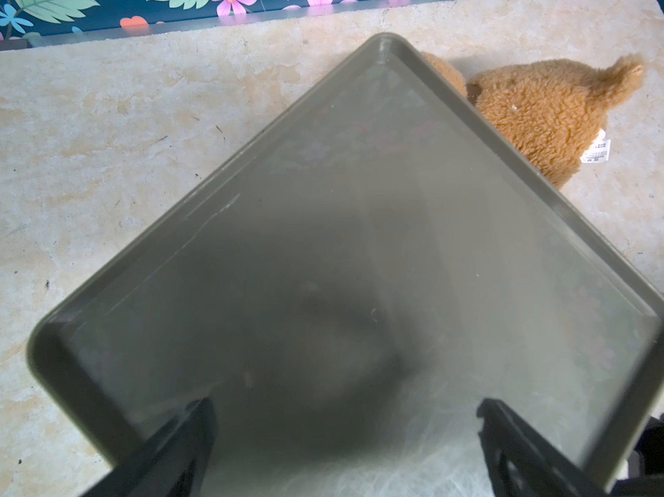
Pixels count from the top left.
Input: Which way is the brown plush toy from the fingertips, left or right, and how far?
Output: Right: 0.17 meters
Input: Would the hand remain short of the brown plush toy following a 0.5 meters forward move along its axis? (yes/no)
Output: No
